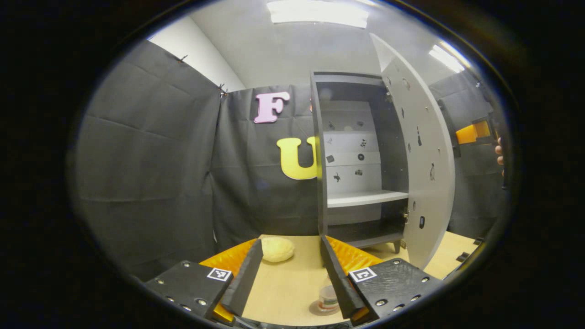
Operator: Please tell me the depth of the tall dark cabinet at (347, 155) as seen from the camera.
Options: 32in | 16in
Robot: 32in
Operator: what is distance between the yellow cushion at (277, 249) and pixel (316, 73)
Options: 21in | 160in | 41in | 81in
Robot: 41in
Operator: In this image, is the yellow cushion at (277, 249) over 10in away from the camera?
Options: Yes | No
Robot: Yes
Operator: How far would I have to move to get from pixel (211, 69) to the tall dark cabinet at (347, 155) in a straight line?
Options: 44in | 174in | 87in
Robot: 87in
Operator: Along the viewing direction, how far away is pixel (198, 127)?
Options: 55in | 38in | 80in | 116in
Robot: 38in
Operator: whats closer to the camera pixel (316, 73) or pixel (241, 136)
Options: pixel (316, 73) | pixel (241, 136)
Robot: pixel (316, 73)
Operator: What's the camera's distance to pixel (211, 69)?
Options: 253in | 26in | 118in | 55in
Robot: 55in
